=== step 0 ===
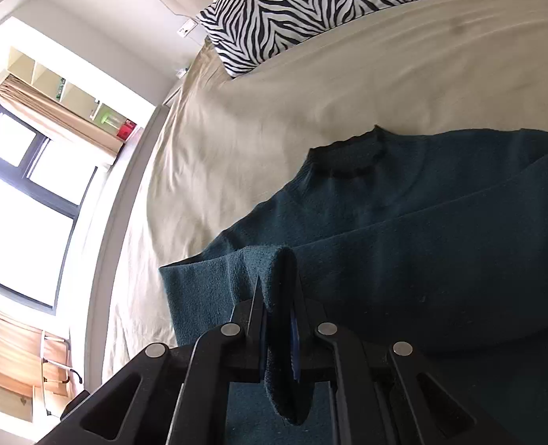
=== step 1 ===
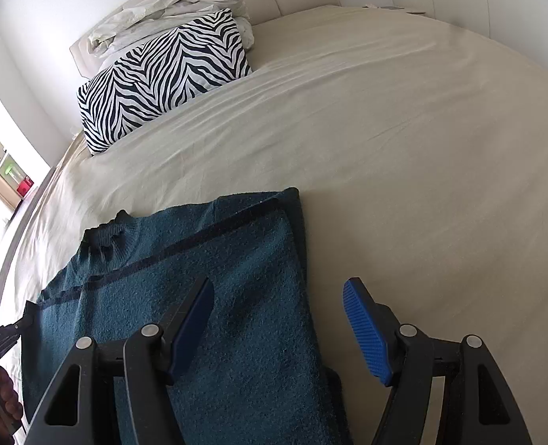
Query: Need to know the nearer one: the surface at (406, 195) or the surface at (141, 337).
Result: the surface at (141, 337)
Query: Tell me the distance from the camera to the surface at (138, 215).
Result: 28.9 cm
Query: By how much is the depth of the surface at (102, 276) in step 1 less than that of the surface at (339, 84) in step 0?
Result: 8.9 cm
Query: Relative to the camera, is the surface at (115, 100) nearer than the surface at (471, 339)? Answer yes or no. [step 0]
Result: no
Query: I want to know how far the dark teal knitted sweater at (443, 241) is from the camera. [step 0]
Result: 16.5 cm
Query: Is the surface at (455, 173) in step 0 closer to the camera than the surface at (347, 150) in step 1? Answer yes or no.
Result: yes
